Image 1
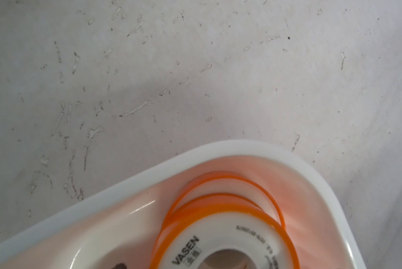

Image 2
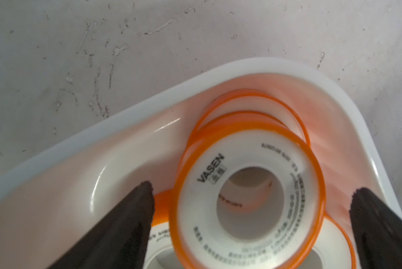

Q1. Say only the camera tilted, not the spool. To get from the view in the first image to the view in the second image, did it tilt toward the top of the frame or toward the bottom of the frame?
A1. toward the bottom of the frame

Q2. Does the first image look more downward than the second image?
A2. no

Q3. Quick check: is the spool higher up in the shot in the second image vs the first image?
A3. yes

